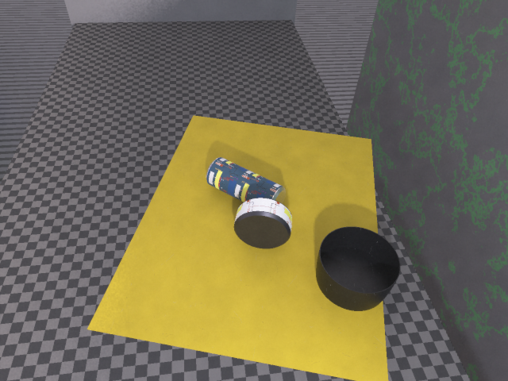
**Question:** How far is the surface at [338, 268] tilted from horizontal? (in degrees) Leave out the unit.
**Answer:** 0

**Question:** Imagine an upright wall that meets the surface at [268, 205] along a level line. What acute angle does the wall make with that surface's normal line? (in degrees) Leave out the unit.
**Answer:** 8

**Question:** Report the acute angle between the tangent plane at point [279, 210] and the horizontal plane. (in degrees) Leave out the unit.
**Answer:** 32

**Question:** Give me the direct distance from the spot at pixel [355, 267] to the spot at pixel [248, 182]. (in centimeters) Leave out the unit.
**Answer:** 21

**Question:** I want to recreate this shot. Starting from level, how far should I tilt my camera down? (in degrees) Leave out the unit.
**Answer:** 45

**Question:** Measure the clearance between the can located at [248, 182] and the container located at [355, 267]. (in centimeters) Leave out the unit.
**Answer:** 10

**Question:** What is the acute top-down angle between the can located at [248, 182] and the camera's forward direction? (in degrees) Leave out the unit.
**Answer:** 59

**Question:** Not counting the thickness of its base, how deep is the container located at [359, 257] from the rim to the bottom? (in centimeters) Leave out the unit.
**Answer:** 5

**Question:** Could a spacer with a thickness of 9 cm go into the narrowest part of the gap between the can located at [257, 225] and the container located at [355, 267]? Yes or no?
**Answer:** No.

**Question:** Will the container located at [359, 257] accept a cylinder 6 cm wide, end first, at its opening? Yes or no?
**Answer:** Yes.

